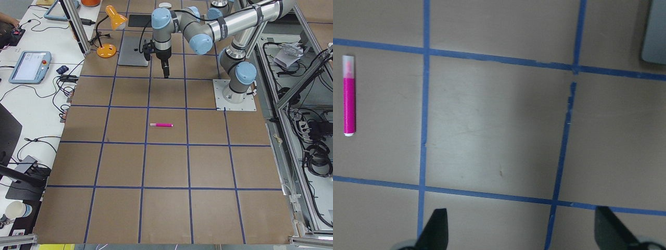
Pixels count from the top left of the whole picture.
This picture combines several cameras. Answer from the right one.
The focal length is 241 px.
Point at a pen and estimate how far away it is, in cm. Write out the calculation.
Position in the image: (348, 94)
Endpoints: (348, 55), (349, 136)
Apparent span = √((349 - 348)² + (136 - 55)²) = 81 px
Real span ≈ 12.7 cm
Depth = focal length × real span / apparent span = 241 × 12.7 / 81 = 37.8 cm
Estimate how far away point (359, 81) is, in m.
0.379
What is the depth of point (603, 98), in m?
0.386
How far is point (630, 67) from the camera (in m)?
0.376
